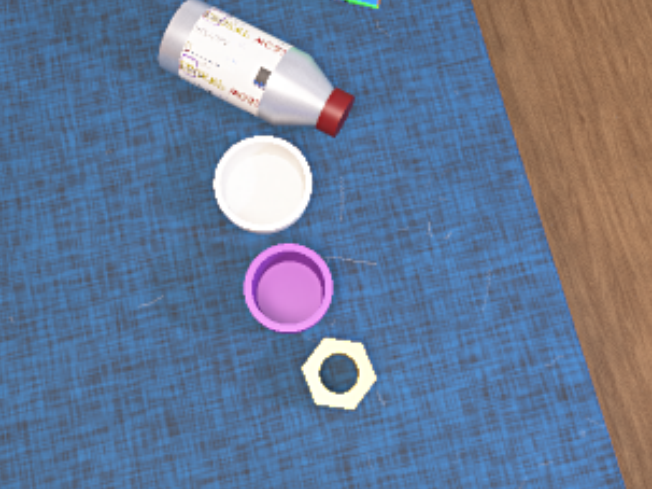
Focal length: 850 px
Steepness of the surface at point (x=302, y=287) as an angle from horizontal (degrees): 0
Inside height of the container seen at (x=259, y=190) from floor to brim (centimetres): 2.2
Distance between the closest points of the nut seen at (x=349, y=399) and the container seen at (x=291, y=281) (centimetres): 1.0
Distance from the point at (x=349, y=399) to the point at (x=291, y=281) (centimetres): 8.1
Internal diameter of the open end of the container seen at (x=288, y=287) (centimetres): 4.4
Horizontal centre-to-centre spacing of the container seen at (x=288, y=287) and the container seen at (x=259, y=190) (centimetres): 6.9
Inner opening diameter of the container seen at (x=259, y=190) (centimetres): 5.4
